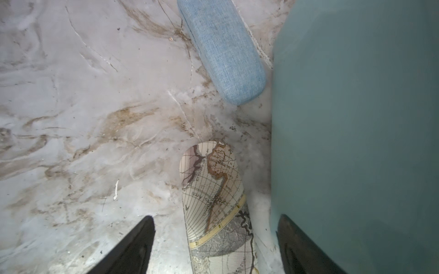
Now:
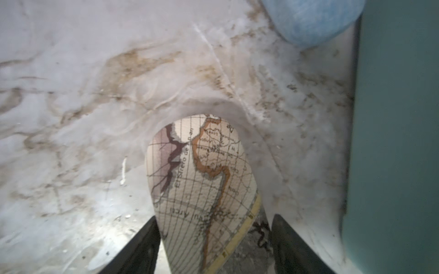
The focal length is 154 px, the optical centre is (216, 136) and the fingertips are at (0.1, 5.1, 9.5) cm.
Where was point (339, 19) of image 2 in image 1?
[249, 93]
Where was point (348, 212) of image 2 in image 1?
[272, 212]
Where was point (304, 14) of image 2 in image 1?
[229, 90]
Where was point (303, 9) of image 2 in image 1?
[228, 88]
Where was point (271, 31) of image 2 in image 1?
[217, 94]
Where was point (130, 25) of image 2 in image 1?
[125, 92]
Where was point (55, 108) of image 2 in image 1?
[69, 148]
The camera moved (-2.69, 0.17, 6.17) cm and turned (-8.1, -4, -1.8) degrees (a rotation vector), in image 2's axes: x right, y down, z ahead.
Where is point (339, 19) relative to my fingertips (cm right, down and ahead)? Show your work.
In image 1: (249, 93)
Lens distortion: small
With the camera's turn undone = (249, 93) rotated by (8.1, 4, 1.8) degrees = (264, 69)
Disparity in x = 264 − 339 = -75 px
Pixels from centre = 264 − 216 = 48 px
Depth = (focal length × move right − pixels from centre × move ahead) ÷ disparity = (154 × (-2.69) − 48 × 6.17) ÷ (-75) = (-414.26 − 296.16) ÷ (-75) = -710.42 ÷ (-75) = 9.5 cm
Right of the camera ≈ 7.6 cm
Down from the camera ≈ -6.7 cm
From the fingertips = (right, down, depth) − fingertips = (7.6, -6.7, 9.5) − (0.1, 5.1, 9.5) = (7.5, -11.8, 0.0) cm
Between the fingers? no
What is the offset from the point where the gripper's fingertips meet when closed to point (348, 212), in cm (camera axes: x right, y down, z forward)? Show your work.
In image 1: (272, 212)
Lens distortion: small
With the camera's turn undone = (272, 212) rotated by (8.1, 4, 1.8) degrees = (279, 190)
Disparity in x = 279 − 348 = -69 px
Pixels from centre = 279 − 216 = 63 px
Depth = (focal length × move right − pixels from centre × move ahead) ÷ disparity = (154 × (-2.69) − 63 × 6.17) ÷ (-69) = (-414.26 − 388.71) ÷ (-69) = -802.97 ÷ (-69) = 11.6 cm
Right of the camera ≈ 10.0 cm
Down from the camera ≈ 5.3 cm
From the fingertips = (right, down, depth) − fingertips = (10.0, 5.3, 11.6) − (0.1, 5.1, 9.5) = (9.9, 0.2, 2.1) cm
Between the fingers? no
